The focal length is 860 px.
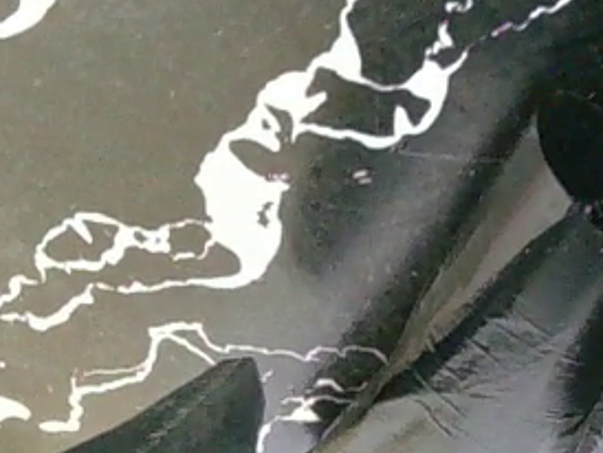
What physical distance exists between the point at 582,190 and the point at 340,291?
5.7 centimetres

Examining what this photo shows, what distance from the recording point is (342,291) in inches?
5.99

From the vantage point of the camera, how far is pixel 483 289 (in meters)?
0.118

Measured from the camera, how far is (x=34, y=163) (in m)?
0.157

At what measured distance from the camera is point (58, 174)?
0.157 metres

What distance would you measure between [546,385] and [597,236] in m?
0.027

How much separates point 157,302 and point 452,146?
75 mm

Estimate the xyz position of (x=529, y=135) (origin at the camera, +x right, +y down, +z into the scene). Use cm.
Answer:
(3.0, -1.2, 11.1)

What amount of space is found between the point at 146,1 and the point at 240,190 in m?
0.034

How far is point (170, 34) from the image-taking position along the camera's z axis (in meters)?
0.128

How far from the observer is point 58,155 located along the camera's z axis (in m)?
0.154

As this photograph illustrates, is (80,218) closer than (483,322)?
No

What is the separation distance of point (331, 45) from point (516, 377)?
53mm

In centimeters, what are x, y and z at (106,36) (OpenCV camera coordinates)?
(-2.8, -2.8, 13.2)

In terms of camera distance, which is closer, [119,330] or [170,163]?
[170,163]

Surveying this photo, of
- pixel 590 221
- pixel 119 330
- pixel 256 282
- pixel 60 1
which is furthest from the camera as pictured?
pixel 119 330

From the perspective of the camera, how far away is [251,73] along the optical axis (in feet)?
0.418

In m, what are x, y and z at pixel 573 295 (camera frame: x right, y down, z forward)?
(0.036, 0.009, 0.110)

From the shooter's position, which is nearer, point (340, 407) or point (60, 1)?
point (60, 1)

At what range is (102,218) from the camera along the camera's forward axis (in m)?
0.161

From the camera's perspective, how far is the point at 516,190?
4.46 inches

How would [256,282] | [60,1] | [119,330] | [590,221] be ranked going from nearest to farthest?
1. [590,221]
2. [60,1]
3. [256,282]
4. [119,330]
